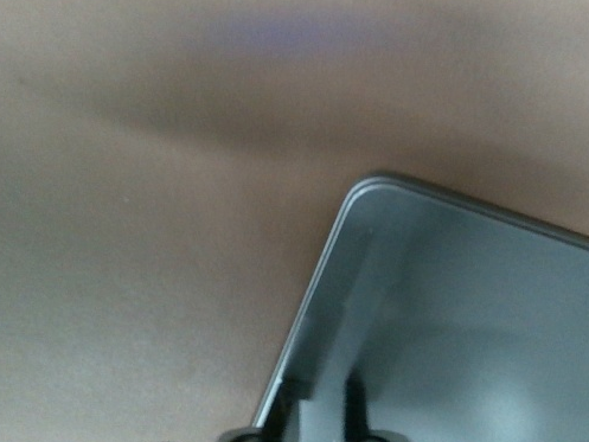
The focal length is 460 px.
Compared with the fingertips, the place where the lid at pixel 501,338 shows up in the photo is higher.
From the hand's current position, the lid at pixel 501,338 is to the right.
